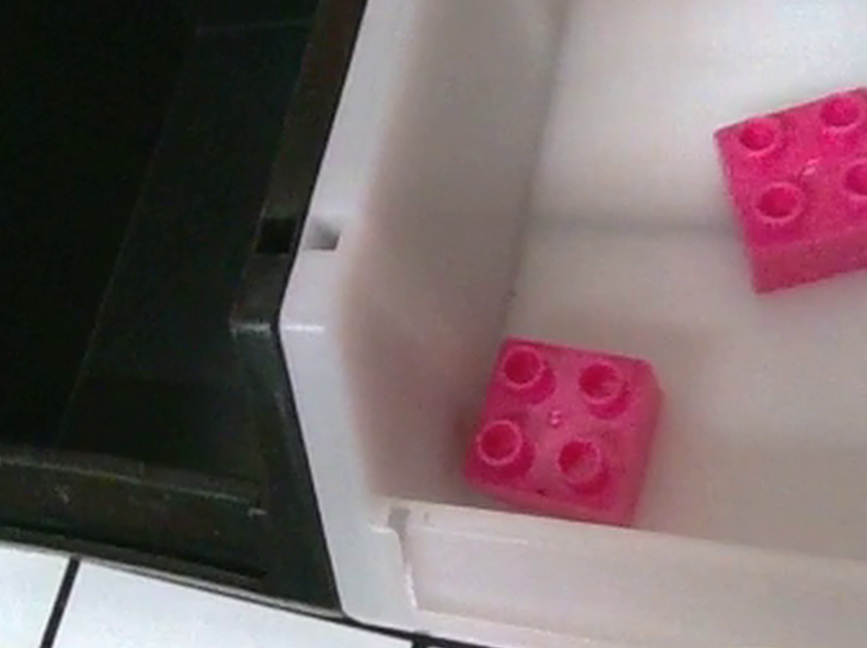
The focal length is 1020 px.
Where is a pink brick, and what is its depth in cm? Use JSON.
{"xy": [814, 176], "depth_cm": 20.2}
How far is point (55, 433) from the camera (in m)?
0.275
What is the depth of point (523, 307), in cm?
23.7
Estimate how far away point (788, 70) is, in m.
0.234
